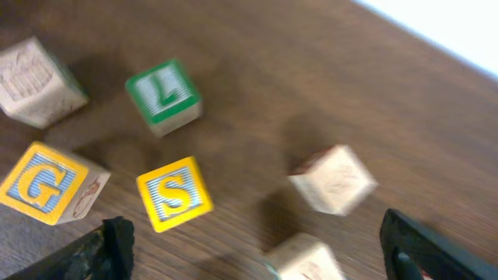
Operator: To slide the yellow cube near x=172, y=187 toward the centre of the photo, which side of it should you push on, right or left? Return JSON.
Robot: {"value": "left"}
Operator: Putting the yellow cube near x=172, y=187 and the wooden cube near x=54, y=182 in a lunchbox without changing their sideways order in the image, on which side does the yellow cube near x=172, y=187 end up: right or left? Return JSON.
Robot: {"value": "right"}
